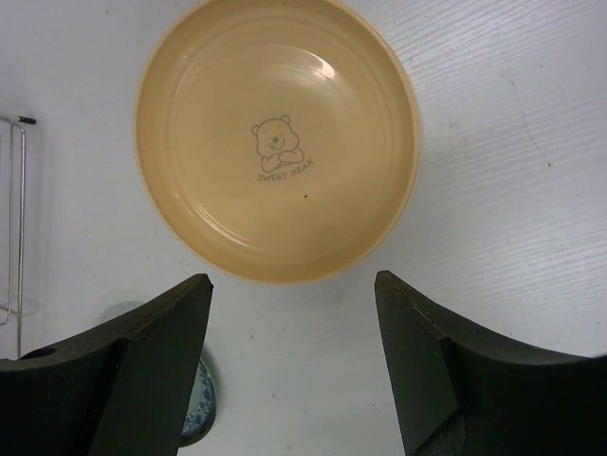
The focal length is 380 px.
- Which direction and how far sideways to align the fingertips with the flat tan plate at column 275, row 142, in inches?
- Something like 0.6 inches left.
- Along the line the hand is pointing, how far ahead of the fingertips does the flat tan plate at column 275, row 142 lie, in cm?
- Approx. 14.4 centimeters.
